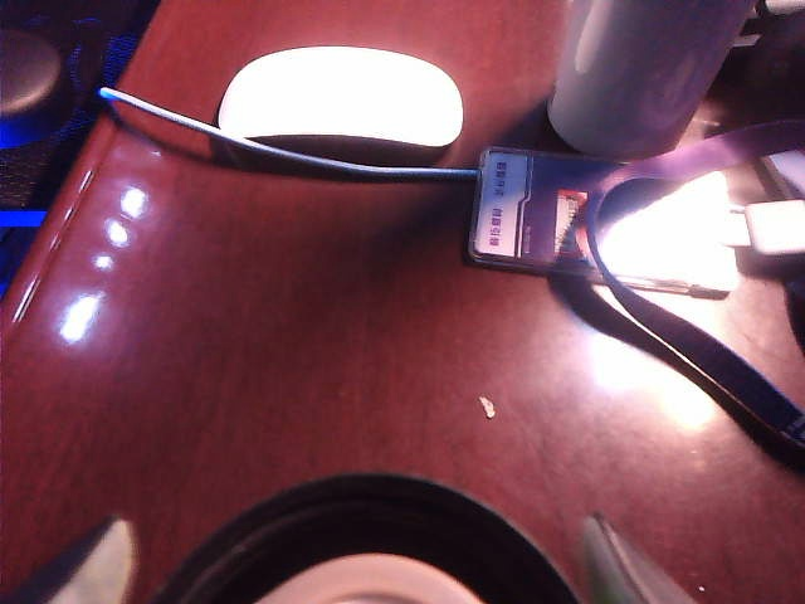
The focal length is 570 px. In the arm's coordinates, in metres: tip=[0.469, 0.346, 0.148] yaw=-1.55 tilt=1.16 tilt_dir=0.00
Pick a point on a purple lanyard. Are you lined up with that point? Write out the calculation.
Purple lanyard: pixel (738, 380)
Spot straight below the gripper: (365, 598)
Gap right in the picture ≈ 0.124 m
Gap up in the picture ≈ 0.069 m
Picture right, in the arm's axes = (cos(yaw), sin(yaw)) = (cos(-1.55), sin(-1.55)) = (0.021, -1.000)
Picture up, in the arm's axes = (-sin(yaw), cos(yaw)) = (1.000, 0.021)
Move = gap right · picture right + gap up · picture up = 0.124 · (0.021, -1.000) + 0.069 · (1.000, 0.021) = (0.072, -0.123) m
New position = tip + move = (0.469, 0.346) + (0.072, -0.123) = (0.541, 0.223) m
Length of the move = √(0.072² + (-0.123)²) = 0.143 m
Lined up (within 0.02 m)? 0.143 ≥ 0.02, so no
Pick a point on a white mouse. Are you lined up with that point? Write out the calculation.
White mouse: pixel (317, 91)
Spot straight below the gripper: (365, 598)
Gap right in the picture ≈ -0.037 m
Gap up in the picture ≈ 0.208 m
Picture right, in the arm's axes = (cos(yaw), sin(yaw)) = (cos(-1.55), sin(-1.55)) = (0.021, -1.000)
Picture up, in the arm's axes = (-sin(yaw), cos(yaw)) = (1.000, 0.021)
Move = gap right · picture right + gap up · picture up = -0.037 · (0.021, -1.000) + 0.208 · (1.000, 0.021) = (0.207, 0.041) m
New position = tip + move = (0.469, 0.346) + (0.207, 0.041) = (0.676, 0.387) m
Length of the move = √(0.207² + 0.041²) = 0.211 m
Lined up (within 0.02 m)? 0.211 ≥ 0.02, so no
